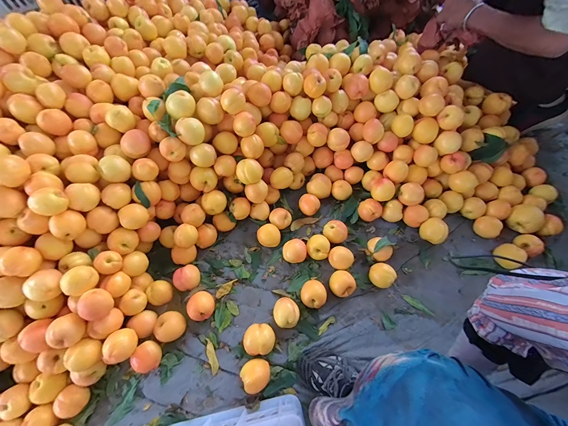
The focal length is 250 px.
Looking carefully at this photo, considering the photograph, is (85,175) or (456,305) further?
(456,305)

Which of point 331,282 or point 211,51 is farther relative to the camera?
point 211,51

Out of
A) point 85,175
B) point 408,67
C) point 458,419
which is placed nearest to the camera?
point 458,419

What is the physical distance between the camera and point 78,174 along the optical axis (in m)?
0.57

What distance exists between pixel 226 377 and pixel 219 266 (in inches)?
10.47

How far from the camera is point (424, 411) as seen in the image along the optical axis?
0.16m

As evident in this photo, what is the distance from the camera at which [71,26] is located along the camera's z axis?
2.250 feet

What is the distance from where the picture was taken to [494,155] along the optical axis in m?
0.73

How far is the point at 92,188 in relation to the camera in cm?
56.2

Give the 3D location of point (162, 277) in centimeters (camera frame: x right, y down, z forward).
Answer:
(-33.4, 17.7, 68.3)

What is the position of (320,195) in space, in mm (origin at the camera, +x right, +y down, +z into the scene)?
(112, -54, 762)

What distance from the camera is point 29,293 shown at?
49.8cm

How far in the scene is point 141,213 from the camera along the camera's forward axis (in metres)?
0.60

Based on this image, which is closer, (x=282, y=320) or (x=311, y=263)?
(x=282, y=320)

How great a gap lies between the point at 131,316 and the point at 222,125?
21.13 inches

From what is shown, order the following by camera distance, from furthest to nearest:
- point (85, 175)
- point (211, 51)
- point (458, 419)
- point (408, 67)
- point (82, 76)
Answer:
point (211, 51)
point (408, 67)
point (82, 76)
point (85, 175)
point (458, 419)

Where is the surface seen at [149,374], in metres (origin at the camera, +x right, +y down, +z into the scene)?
(-0.312, 0.377, 0.578)

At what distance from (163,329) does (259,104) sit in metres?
0.63

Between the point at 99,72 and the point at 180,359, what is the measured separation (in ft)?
2.52

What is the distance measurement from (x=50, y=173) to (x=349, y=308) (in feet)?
2.54

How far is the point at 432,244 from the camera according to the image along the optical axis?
70.1 centimetres

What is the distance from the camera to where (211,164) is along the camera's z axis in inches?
25.69

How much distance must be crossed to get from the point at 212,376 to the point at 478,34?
1192 millimetres
